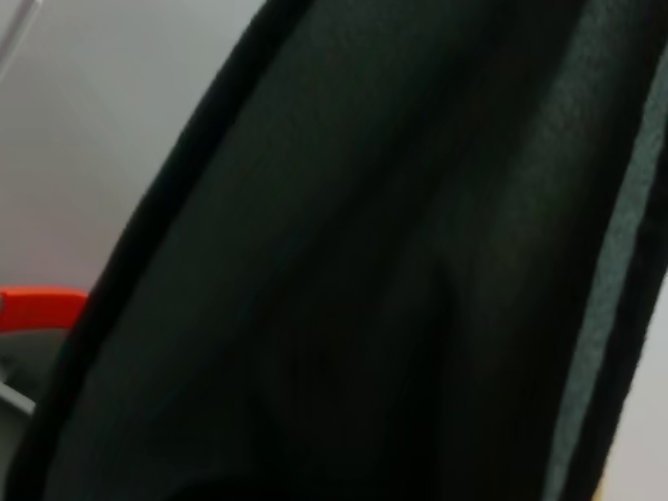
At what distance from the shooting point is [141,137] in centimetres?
58.2

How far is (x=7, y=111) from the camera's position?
1.821 feet

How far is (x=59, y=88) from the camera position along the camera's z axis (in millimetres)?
562

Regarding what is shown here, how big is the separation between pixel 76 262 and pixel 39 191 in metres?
0.053

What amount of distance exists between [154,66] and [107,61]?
3.0cm

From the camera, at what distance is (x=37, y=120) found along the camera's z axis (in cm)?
56.1

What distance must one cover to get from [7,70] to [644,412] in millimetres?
454

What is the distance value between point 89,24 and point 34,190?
0.373 feet

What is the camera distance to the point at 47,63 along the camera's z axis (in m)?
0.557

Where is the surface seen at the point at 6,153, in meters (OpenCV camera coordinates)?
(-0.211, -0.063, 0.559)

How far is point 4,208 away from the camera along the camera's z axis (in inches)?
22.24

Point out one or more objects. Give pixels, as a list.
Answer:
- towel [412, 231]

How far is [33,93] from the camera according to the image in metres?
0.558

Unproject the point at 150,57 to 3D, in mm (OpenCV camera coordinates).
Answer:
(-123, -129, 575)

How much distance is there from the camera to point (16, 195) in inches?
22.25
